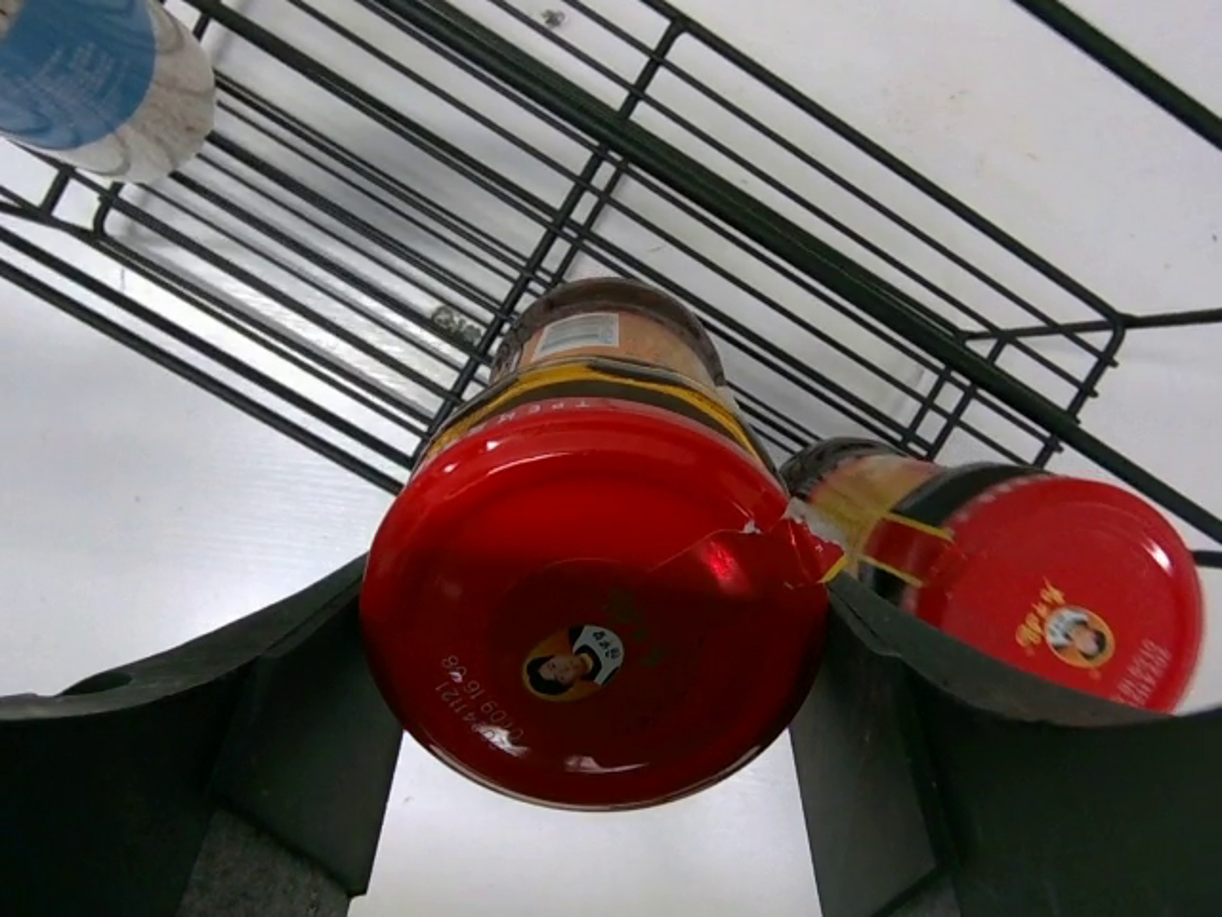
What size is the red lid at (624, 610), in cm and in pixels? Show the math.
Physical span ≈ 6.3 cm
Endpoints: (369, 559), (820, 649)
Span in the image = √((820 − 369)² + (649 − 559)²) = 460 px
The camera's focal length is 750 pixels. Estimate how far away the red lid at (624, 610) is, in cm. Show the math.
Depth = focal length × physical span / span in the image = 750 × 6.3 / 460 = 10.3 cm
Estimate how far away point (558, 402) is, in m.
0.10
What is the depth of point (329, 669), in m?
0.10
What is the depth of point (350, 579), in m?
0.11
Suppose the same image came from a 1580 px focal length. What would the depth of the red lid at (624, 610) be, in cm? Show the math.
Depth = focal length × physical span / span in the image = 1580 × 6.3 / 460 = 21.6 cm
